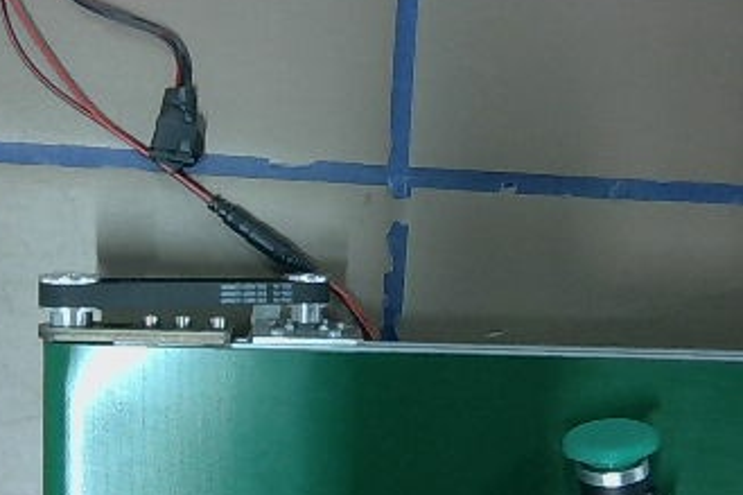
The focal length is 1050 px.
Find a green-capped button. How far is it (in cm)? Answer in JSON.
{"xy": [606, 444], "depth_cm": 43.3}
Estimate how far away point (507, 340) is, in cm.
51.3
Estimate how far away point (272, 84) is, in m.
0.50
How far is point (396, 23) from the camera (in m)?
0.49
